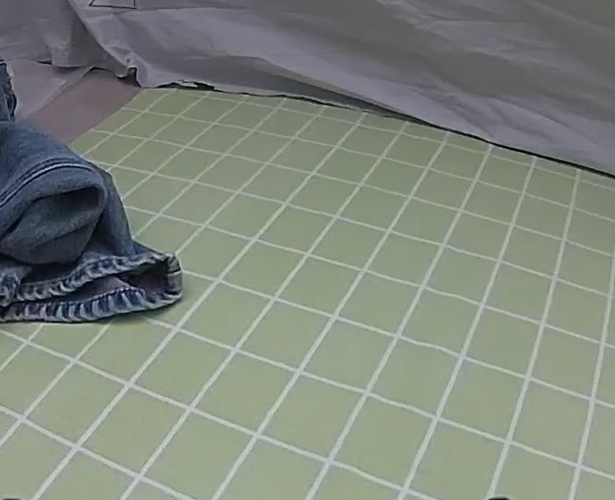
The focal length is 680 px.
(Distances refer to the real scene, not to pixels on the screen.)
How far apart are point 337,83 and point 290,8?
83 mm

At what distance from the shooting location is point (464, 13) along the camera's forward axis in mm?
539

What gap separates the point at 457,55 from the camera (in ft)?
1.85

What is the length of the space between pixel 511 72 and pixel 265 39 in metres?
0.24

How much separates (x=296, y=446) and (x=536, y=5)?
1.307 ft

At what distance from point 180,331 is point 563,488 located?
0.23 metres

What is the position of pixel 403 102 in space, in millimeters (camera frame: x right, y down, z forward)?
(88, -135, 606)

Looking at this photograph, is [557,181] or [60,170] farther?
[557,181]

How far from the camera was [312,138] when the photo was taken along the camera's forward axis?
58.3 centimetres

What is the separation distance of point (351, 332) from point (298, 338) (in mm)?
30

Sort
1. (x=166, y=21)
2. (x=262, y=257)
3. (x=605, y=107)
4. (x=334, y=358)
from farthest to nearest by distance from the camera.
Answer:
(x=166, y=21) > (x=605, y=107) > (x=262, y=257) > (x=334, y=358)

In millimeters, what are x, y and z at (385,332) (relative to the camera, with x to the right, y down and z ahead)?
(45, 46, 386)

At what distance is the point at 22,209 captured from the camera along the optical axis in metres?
0.40

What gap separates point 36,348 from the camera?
37.3 centimetres

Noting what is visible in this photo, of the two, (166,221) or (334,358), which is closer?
(334,358)

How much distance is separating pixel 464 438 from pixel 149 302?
0.20 m

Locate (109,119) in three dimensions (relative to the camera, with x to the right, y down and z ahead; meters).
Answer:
(-0.187, -0.128, 0.627)

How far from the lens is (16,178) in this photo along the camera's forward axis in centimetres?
41.4

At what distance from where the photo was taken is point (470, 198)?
1.665ft

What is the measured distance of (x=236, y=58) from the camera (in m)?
0.65

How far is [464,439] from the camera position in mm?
323

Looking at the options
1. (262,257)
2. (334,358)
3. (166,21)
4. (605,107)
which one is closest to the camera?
(334,358)
